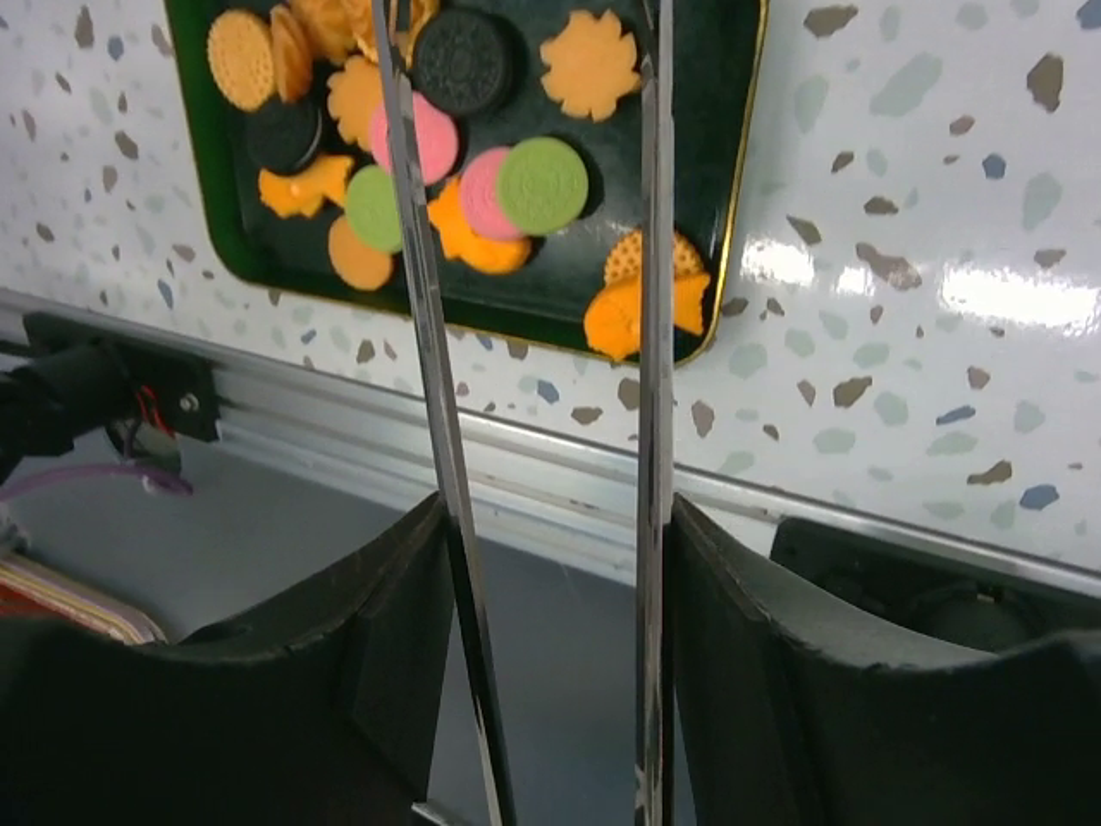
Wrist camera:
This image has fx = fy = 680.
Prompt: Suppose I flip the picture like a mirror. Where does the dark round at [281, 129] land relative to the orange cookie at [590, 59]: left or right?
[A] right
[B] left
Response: A

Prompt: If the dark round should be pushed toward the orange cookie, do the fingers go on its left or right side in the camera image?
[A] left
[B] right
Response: A

